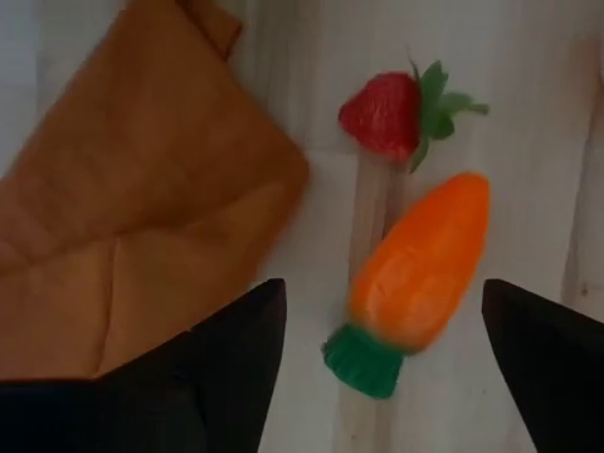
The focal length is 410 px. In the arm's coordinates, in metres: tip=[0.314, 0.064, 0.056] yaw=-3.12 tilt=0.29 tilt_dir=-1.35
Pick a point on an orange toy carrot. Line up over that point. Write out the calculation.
Orange toy carrot: at (415, 276)
Going straight down, the gripper lands at: (385, 279)
Error right in the image ≈ 0.011 m
Error up in the image ≈ 0.002 m
Image right, in the arm's axes = (cos(yaw), sin(yaw)) = (cos(-3.12), sin(-3.12)) = (-1.000, -0.022)
Image up, in the arm's axes = (-sin(yaw), cos(yaw)) = (0.022, -1.000)
Move = error right · image right + error up · image up = 0.011 · (-1.000, -0.022) + 0.002 · (0.022, -1.000) = (-0.011, -0.002) m
Target = tip + move = (0.314, 0.064) + (-0.011, -0.002) = (0.303, 0.062) m
Distance to move = √((-0.011)² + (-0.002)²) = 0.011 m
Lined up before the move (within 0.02 m)? 0.011 < 0.02, so yes
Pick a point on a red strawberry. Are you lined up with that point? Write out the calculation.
Red strawberry: at (379, 115)
Going straight down, the gripper lands at: (385, 279)
Error right in the image ≈ -0.002 m
Error up in the image ≈ 0.057 m
Image right, in the arm's axes = (cos(yaw), sin(yaw)) = (cos(-3.12), sin(-3.12)) = (-1.000, -0.022)
Image up, in the arm's axes = (-sin(yaw), cos(yaw)) = (0.022, -1.000)
Move = error right · image right + error up · image up = -0.002 · (-1.000, -0.022) + 0.057 · (0.022, -1.000) = (0.003, -0.057) m
Target = tip + move = (0.314, 0.064) + (0.003, -0.057) = (0.317, 0.007) m
Distance to move = √(0.003² + (-0.057)²) = 0.057 m
Lined up (within 0.02 m)? 0.057 ≥ 0.02, so no
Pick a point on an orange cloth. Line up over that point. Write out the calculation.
Orange cloth: at (113, 244)
Going straight down, the gripper lands at: (385, 279)
Error right in the image ≈ -0.101 m
Error up in the image ≈ 0.011 m
Image right, in the arm's axes = (cos(yaw), sin(yaw)) = (cos(-3.12), sin(-3.12)) = (-1.000, -0.022)
Image up, in the arm's axes = (-sin(yaw), cos(yaw)) = (0.022, -1.000)
Move = error right · image right + error up · image up = -0.101 · (-1.000, -0.022) + 0.011 · (0.022, -1.000) = (0.101, -0.009) m
Target = tip + move = (0.314, 0.064) + (0.101, -0.009) = (0.415, 0.055) m
Distance to move = √(0.101² + (-0.009)²) = 0.101 m
Lined up before the move (within 0.02 m)? 0.101 ≥ 0.02, so no
